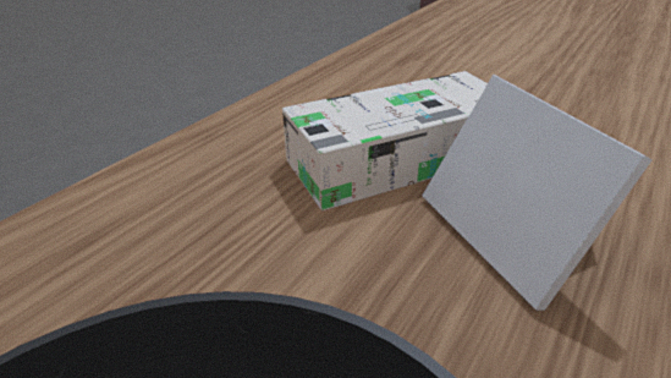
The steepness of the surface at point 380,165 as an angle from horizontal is 90°.
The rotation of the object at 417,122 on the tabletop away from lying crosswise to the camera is 24°.
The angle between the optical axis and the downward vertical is 54°.
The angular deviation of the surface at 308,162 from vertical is 0°.
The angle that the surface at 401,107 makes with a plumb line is 90°.
